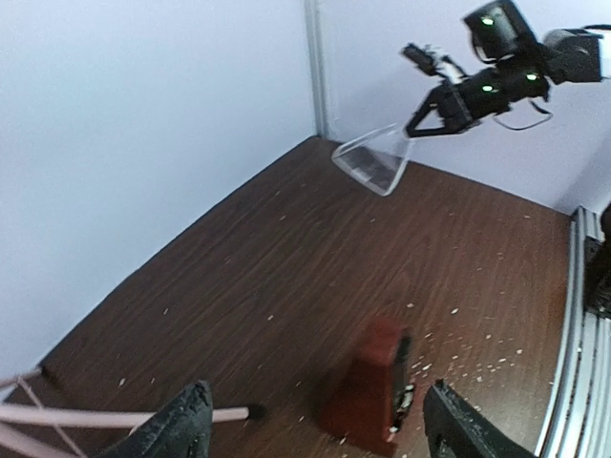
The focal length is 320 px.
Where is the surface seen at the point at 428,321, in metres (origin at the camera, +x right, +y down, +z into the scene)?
(0.162, 0.117, 0.431)

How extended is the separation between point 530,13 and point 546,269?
49.2 cm

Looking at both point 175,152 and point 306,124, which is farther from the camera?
point 306,124

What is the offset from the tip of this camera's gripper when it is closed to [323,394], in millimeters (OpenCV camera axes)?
(10, 142, 277)

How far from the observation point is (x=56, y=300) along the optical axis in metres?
0.43

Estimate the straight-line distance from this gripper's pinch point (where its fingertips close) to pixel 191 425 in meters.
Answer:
0.04

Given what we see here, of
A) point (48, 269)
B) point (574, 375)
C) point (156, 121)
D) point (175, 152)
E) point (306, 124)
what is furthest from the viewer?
point (306, 124)

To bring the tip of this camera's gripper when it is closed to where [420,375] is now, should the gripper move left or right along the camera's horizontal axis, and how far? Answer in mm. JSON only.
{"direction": "right", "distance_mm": 135}

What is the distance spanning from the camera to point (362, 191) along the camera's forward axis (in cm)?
66.5

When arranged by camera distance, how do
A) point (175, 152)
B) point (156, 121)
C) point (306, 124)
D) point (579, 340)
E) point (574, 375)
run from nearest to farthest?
point (574, 375) < point (579, 340) < point (156, 121) < point (175, 152) < point (306, 124)

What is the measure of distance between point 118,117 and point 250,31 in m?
0.34

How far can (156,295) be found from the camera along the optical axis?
0.50m

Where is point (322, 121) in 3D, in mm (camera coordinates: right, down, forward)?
(22, -335, 876)

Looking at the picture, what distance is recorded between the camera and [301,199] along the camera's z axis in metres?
0.66

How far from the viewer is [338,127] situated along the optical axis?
0.88m

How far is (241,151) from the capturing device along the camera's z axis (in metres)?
0.69

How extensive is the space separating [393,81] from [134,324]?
2.468 feet

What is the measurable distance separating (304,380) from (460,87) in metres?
0.42

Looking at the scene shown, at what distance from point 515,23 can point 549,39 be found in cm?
4.8

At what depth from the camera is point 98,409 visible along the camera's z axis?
35.1 cm

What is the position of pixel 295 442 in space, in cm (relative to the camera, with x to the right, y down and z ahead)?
(-2.3, 23.9, 32.7)

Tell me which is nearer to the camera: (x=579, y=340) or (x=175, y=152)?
(x=579, y=340)

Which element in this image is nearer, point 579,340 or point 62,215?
point 579,340

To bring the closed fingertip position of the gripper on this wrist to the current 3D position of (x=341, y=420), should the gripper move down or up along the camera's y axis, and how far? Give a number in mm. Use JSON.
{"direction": "down", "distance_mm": 136}

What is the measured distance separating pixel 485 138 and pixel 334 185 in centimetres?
37.0

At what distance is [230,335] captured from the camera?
44.2cm

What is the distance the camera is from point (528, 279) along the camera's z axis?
45.9cm
